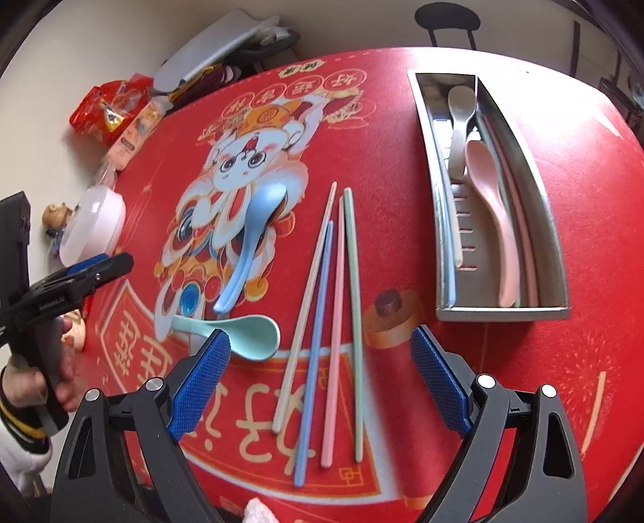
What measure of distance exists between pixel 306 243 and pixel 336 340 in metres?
0.091

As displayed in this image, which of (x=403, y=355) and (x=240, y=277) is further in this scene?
(x=240, y=277)

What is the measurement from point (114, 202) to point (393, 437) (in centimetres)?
57.2

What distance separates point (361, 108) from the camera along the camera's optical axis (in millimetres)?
269

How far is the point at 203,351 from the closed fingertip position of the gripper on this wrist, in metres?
0.061

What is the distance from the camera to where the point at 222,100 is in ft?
1.458

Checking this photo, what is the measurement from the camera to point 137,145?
1.875ft

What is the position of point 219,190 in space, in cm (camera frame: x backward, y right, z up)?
(-30.0, -12.9, 10.2)

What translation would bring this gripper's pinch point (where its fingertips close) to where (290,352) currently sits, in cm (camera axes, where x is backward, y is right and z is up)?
(-5.5, -2.2, -2.9)

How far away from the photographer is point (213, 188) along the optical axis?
0.308 m

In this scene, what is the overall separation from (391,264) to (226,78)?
883 mm

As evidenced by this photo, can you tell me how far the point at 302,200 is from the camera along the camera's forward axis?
0.242m

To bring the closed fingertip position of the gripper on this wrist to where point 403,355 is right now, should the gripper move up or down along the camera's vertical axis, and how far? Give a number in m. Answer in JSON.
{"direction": "down", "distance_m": 0.025}

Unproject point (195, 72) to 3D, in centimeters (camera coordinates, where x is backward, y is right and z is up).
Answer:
(-55.5, -40.5, 64.6)

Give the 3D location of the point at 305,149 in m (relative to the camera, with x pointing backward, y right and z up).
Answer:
(-0.271, -0.014, 0.140)

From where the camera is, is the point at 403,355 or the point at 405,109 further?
the point at 405,109

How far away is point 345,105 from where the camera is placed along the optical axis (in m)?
0.282

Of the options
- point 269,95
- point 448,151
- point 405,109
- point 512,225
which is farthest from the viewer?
point 269,95

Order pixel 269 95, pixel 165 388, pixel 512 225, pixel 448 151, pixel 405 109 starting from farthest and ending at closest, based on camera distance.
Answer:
1. pixel 269 95
2. pixel 405 109
3. pixel 448 151
4. pixel 512 225
5. pixel 165 388

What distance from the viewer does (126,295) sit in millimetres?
306

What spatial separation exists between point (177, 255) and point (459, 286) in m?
0.310

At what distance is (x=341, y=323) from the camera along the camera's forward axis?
183mm

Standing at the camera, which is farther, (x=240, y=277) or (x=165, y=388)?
(x=240, y=277)

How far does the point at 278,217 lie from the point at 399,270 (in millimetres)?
129

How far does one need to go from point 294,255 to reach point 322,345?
0.273 feet

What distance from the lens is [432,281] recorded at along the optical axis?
17.1 cm

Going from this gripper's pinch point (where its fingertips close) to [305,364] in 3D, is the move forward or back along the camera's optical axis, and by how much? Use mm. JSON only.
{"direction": "forward", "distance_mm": 53}
